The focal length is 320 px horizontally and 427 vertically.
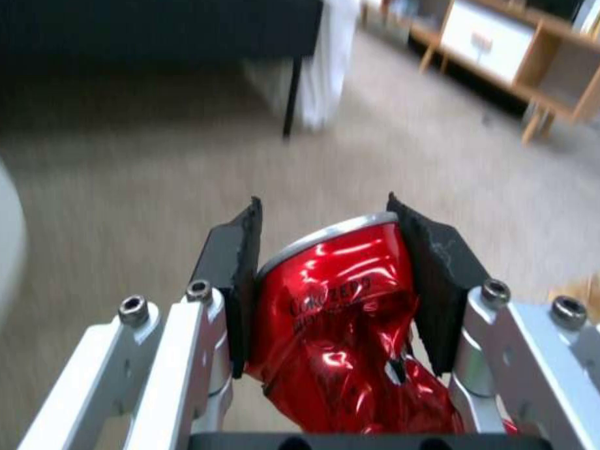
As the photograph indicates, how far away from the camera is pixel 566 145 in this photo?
1.704m

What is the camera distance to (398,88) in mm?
1668

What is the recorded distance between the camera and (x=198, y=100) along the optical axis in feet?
3.384

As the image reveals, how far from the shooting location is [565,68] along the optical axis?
1562mm

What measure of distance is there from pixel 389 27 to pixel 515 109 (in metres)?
1.136

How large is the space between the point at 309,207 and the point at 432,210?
0.383m

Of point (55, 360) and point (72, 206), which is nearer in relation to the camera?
point (55, 360)

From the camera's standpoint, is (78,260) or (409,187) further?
(409,187)

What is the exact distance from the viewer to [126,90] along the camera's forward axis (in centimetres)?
96.0

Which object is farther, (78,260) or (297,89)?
(297,89)

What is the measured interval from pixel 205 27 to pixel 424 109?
1.166m

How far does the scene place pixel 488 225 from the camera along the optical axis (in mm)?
946

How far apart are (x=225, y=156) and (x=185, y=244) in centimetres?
28.9

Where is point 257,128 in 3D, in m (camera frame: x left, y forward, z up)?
(0.132, 1.004, 0.228)

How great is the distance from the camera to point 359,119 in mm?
1256

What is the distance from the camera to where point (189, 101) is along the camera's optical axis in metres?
1.010

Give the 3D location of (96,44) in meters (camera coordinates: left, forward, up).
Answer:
(0.384, 0.600, 0.257)
